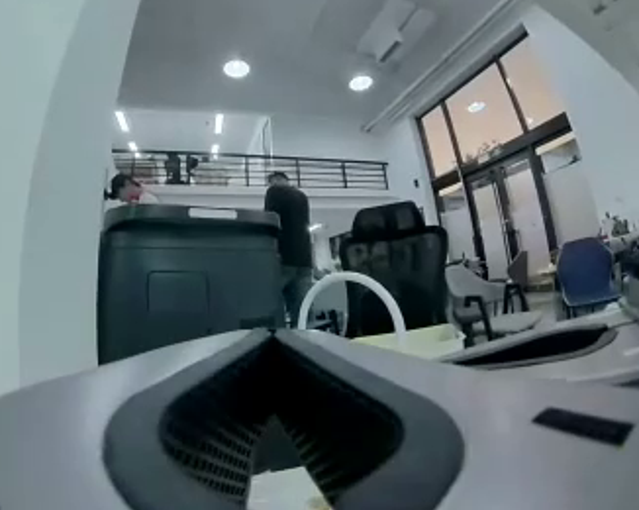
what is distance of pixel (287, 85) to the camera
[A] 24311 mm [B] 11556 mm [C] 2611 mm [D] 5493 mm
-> D
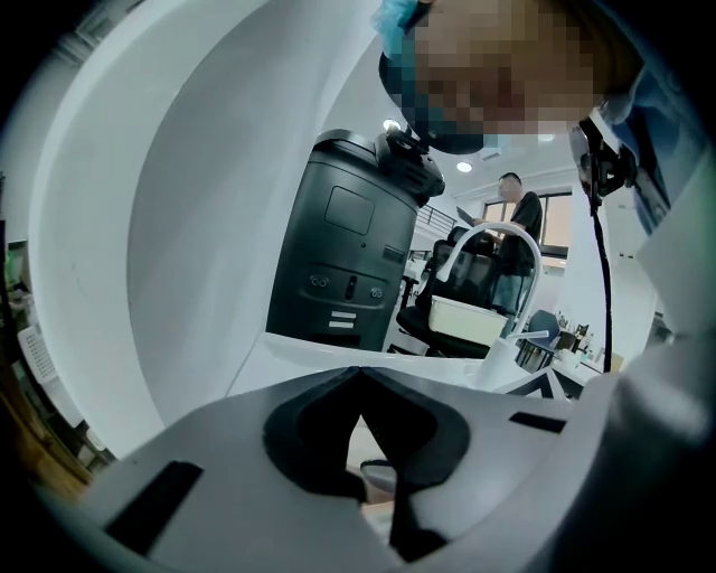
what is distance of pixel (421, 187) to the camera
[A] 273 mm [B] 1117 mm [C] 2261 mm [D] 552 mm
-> D
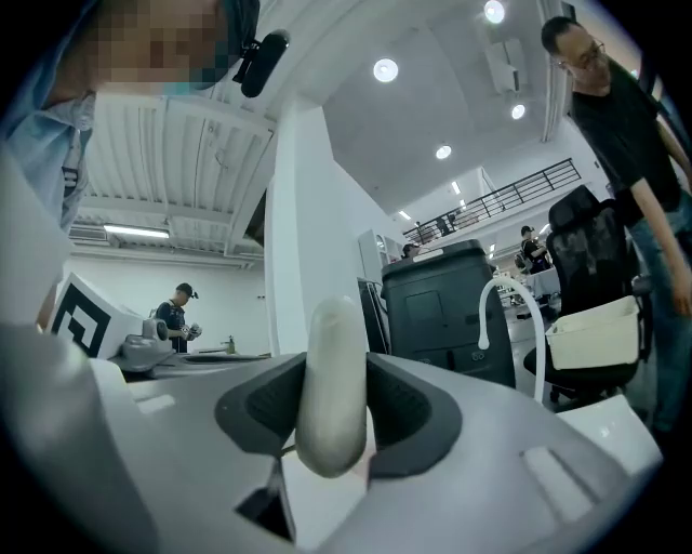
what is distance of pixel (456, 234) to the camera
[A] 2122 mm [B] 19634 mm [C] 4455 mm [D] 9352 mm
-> C
